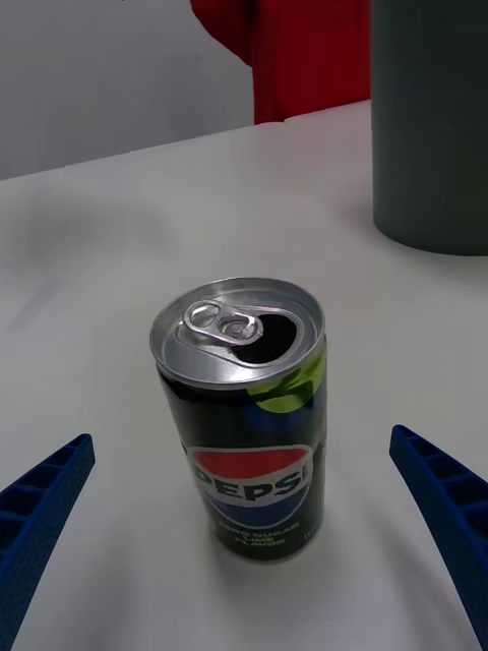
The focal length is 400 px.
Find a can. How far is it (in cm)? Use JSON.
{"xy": [246, 388], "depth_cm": 10.0}
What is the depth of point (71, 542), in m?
0.169
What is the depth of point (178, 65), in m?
1.071
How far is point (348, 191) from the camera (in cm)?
48.2
